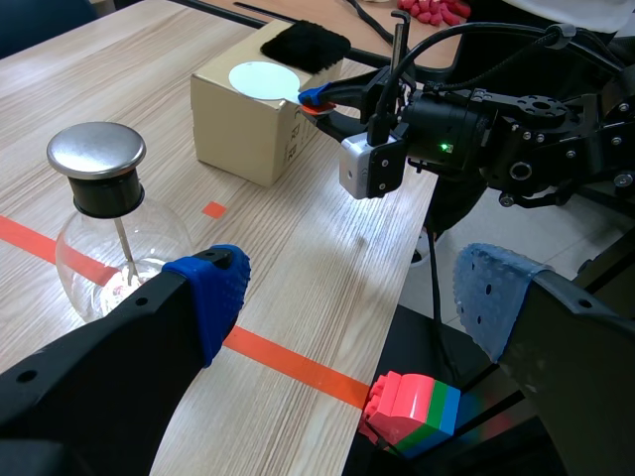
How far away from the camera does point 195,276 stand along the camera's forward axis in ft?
0.328

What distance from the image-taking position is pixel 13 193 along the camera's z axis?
0.377 m

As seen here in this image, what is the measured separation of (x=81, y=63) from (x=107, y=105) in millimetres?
113

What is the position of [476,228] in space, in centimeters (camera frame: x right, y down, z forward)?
(60.0, -6.7, 149.5)

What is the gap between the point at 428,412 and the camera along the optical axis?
0.261 metres

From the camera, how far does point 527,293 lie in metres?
0.096

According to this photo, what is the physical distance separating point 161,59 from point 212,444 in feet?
1.780

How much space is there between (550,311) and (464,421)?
0.189 m

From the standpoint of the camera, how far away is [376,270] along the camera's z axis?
0.390m

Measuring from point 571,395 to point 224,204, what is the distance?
37.3 cm

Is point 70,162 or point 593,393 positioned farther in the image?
point 70,162

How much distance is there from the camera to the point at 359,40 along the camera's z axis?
0.730 metres

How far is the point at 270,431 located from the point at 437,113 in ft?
0.865

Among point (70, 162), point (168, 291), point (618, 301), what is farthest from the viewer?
point (70, 162)

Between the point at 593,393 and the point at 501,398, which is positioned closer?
the point at 593,393

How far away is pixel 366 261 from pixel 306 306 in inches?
3.29

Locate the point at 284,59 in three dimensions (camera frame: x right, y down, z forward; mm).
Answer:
(-39, -200, 414)

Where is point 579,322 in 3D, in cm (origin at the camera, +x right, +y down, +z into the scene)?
(5.3, 1.6, 8.0)

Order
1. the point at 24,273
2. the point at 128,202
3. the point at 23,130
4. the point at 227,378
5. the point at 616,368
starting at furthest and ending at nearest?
the point at 23,130
the point at 24,273
the point at 227,378
the point at 128,202
the point at 616,368

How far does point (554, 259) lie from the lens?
145.6 cm

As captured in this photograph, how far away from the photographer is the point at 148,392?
0.279ft

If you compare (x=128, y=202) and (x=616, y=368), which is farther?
(x=128, y=202)

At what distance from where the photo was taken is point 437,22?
83.9cm
